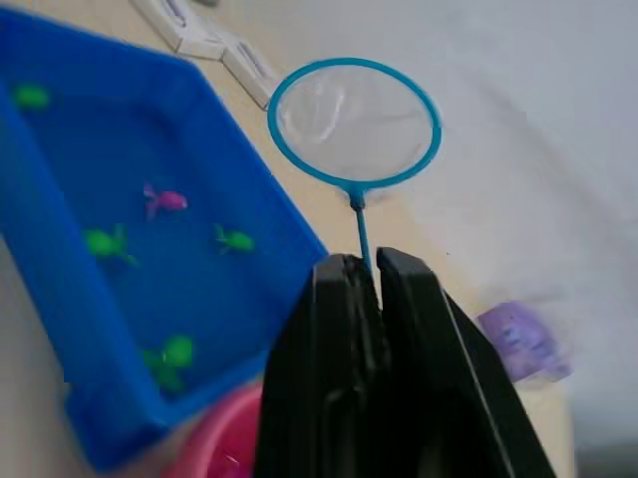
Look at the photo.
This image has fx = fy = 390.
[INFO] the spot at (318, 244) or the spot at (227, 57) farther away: spot at (227, 57)
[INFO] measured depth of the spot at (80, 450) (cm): 20.0
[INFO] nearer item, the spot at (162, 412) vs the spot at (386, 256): spot at (386, 256)
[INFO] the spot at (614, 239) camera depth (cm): 64.2
